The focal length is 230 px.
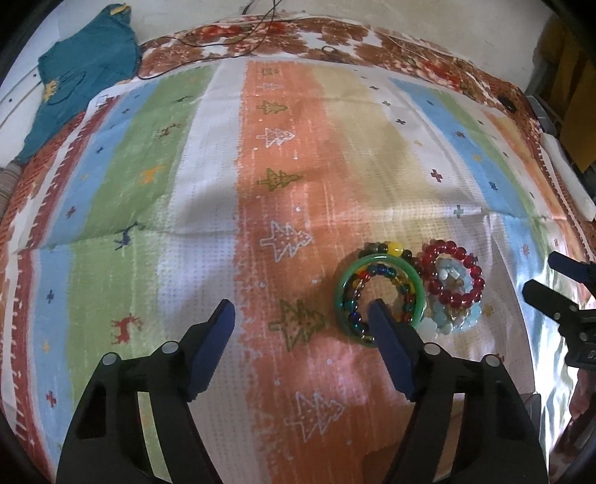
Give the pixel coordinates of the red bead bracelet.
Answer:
(453,274)

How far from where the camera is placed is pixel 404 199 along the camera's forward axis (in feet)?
0.695

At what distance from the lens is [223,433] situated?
10.7 centimetres

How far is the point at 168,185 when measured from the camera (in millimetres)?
192

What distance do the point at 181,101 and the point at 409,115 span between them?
36.6 cm

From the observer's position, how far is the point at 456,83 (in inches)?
18.30

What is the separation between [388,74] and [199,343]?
603 mm

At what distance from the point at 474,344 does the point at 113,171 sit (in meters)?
0.437

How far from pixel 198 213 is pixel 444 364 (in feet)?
0.649

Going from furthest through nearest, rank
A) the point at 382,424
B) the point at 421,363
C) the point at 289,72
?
the point at 289,72, the point at 382,424, the point at 421,363

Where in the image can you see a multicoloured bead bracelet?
(387,270)

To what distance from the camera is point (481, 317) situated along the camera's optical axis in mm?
166

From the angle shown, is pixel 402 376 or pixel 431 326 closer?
pixel 402 376

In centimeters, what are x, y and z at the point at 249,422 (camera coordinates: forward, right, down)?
(11.5, -3.5, 11.6)

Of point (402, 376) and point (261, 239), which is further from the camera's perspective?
point (261, 239)

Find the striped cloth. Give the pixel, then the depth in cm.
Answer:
(209, 179), 20.1 cm

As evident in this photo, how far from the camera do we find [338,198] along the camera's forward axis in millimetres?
206

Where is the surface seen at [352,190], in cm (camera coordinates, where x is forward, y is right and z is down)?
(21.2, 4.8, -5.3)

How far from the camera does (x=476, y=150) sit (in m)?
0.298

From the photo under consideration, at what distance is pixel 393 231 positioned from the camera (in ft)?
0.647
